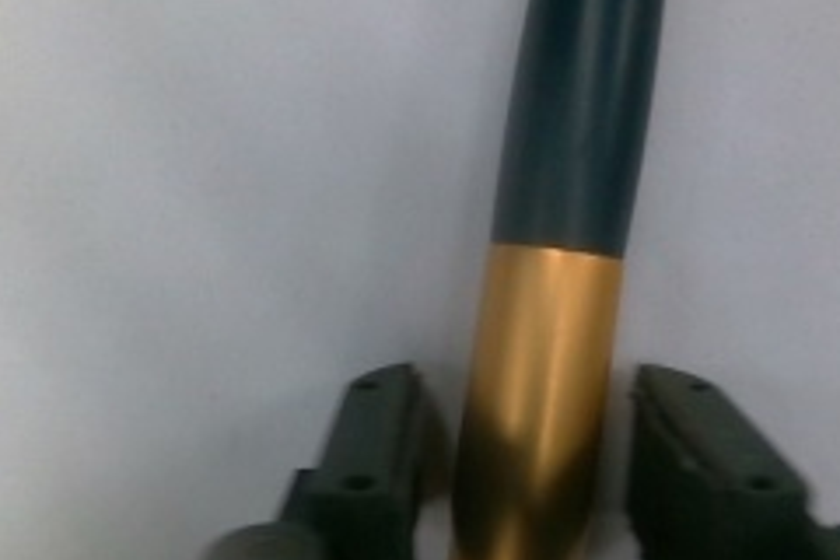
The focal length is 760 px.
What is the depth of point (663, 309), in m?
0.105
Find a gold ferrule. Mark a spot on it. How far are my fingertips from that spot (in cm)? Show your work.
Where the fingertips would meet: at (517, 438), depth ~ 11.2 cm
Gold ferrule: at (547, 309), depth ~ 8.9 cm
Forward = object depth - fingertip depth = 8.9 - 11.2 = -2.3 cm
Right of the fingertips ~ 0.2 cm
Down from the fingertips ~ -1.7 cm
Total distance = sqrt(forward**2 + right**2 + down**2) = sqrt((-2.3)**2 + 0.2**2 + (-1.7)**2) = 2.9 cm
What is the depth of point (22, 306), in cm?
10.8
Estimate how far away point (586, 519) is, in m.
0.084
